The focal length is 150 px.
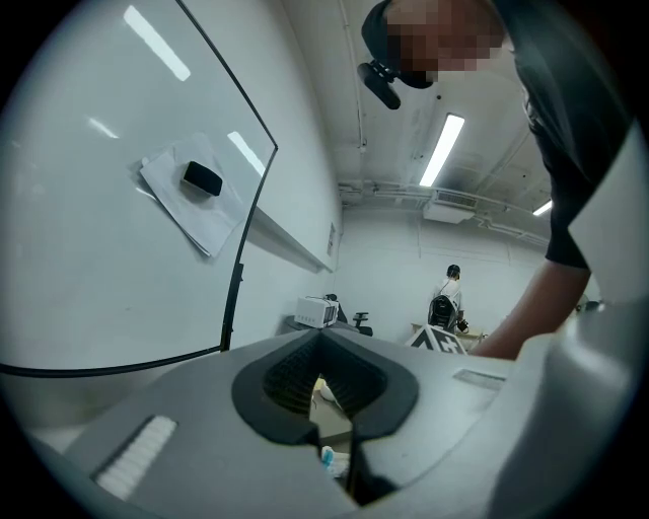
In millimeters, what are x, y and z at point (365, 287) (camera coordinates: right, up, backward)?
(865, -599, -3060)

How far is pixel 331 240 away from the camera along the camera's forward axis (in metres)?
2.700

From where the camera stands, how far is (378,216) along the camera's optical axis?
3.348 meters

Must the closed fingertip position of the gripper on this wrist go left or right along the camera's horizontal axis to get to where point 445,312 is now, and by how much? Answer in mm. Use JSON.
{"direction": "right", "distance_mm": 1440}

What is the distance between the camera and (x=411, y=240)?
306.5 centimetres

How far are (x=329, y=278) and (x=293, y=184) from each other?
89.92 inches

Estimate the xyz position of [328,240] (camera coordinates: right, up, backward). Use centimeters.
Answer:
(7.1, 29.0, -247.5)

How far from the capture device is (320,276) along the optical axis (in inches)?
107.90

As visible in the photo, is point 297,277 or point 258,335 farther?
point 297,277

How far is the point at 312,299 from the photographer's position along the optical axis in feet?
4.923

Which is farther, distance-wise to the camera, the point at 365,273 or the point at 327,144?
the point at 365,273

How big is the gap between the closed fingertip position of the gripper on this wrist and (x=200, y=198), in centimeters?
46.4

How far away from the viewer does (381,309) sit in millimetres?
2889

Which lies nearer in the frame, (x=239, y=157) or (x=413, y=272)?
(x=239, y=157)

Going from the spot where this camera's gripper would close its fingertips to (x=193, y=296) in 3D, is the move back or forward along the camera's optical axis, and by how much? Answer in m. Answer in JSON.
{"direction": "forward", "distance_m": 0.238}

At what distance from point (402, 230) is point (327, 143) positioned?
2.360 metres

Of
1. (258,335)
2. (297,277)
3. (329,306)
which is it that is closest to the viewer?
(258,335)

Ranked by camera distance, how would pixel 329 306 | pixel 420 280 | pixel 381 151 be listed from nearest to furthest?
pixel 329 306, pixel 381 151, pixel 420 280

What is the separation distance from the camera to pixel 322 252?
88.20 inches

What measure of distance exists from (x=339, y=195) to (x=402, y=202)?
4.778 ft

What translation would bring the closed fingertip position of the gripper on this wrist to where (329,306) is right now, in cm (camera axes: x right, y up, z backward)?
(4.5, -42.2, -134.9)

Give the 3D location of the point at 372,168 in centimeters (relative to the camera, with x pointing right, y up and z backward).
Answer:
(89.6, 164.6, -249.1)

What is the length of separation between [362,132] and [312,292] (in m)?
2.384

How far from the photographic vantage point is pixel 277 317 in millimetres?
1435

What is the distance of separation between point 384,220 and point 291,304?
275.9cm

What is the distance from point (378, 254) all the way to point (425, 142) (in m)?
2.231

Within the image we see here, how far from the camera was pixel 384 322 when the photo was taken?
2.815m
